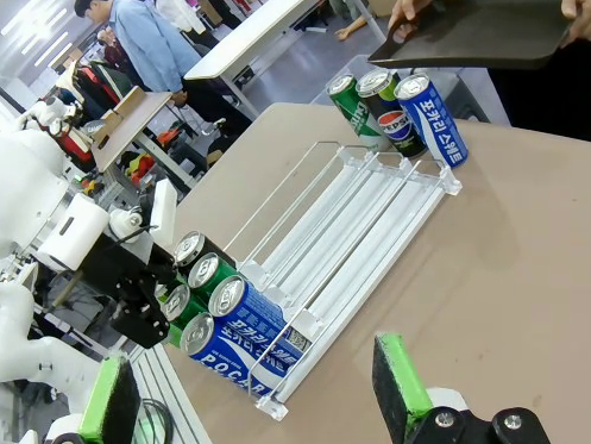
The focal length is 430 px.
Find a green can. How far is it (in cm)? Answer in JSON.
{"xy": [344, 93], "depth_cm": 62.5}
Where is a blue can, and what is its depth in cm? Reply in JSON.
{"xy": [417, 95], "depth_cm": 49.8}
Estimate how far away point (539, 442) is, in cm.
8.2
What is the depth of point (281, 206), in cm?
78.1
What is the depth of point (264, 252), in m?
0.72
